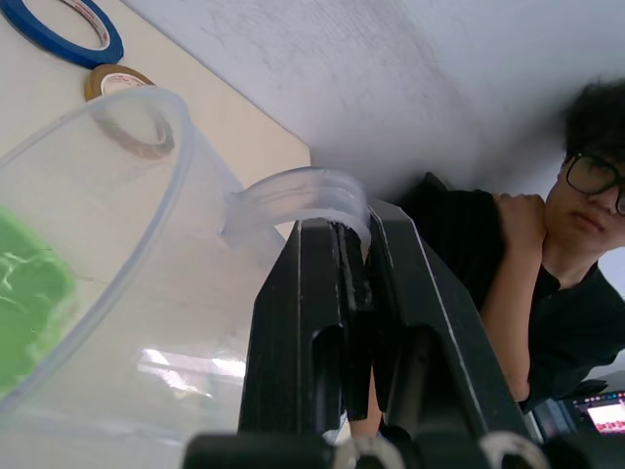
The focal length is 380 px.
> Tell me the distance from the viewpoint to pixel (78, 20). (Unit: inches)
15.9 in.
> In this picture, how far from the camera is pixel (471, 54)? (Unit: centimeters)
62.4 cm.
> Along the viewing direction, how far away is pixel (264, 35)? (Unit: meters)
0.562 m.
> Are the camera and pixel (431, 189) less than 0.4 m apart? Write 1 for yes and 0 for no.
0
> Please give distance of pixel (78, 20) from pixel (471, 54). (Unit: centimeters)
56.1 cm.
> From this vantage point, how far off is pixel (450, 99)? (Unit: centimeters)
70.9 cm.
